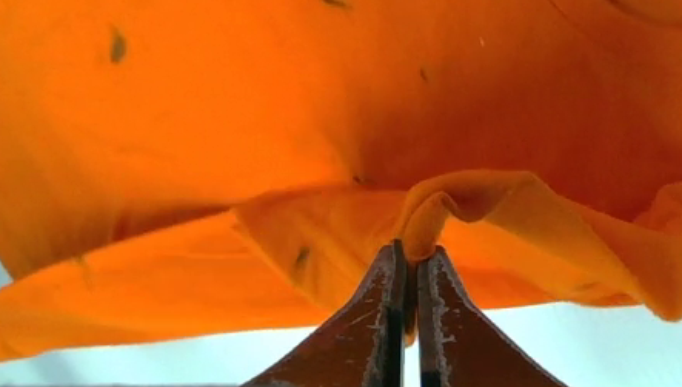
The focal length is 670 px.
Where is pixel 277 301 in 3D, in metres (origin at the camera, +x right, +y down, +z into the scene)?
(-0.032, 0.057, 0.363)

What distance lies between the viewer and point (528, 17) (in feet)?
0.732

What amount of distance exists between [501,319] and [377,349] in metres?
0.219

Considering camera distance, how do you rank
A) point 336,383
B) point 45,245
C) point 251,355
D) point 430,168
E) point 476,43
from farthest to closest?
point 45,245 > point 251,355 > point 430,168 > point 476,43 > point 336,383

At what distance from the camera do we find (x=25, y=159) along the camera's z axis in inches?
18.83

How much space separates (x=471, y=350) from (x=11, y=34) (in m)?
0.410

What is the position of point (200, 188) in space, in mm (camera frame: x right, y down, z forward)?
(-75, -3, 378)

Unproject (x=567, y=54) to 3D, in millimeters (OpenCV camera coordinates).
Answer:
(79, -48, 221)

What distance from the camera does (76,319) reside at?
437 mm

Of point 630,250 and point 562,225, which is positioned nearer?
point 562,225

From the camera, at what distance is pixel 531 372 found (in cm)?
7.9

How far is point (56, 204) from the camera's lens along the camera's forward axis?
48.2cm

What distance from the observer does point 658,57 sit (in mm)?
202

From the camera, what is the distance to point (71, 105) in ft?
1.363

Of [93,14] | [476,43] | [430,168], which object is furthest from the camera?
[93,14]

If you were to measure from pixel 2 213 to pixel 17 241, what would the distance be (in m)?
0.024

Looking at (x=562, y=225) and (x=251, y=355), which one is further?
(x=251, y=355)

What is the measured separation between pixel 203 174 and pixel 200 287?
0.207ft

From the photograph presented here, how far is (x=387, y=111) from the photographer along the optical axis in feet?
0.915

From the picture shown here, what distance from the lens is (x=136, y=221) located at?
0.431 meters

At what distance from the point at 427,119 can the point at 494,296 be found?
7.8 centimetres

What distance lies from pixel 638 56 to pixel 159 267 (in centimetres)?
28.4

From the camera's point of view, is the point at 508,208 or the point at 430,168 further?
the point at 430,168
